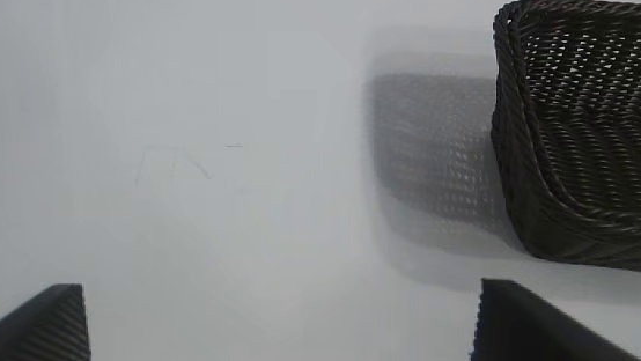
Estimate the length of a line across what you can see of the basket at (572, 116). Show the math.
True size ≈ 18.8 cm
Edge pixels: (570, 0), (570, 262)
Apparent size = 262 - 0 = 262 px
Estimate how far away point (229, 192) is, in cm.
43.5
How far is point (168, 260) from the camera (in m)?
0.395
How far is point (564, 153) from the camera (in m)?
0.466
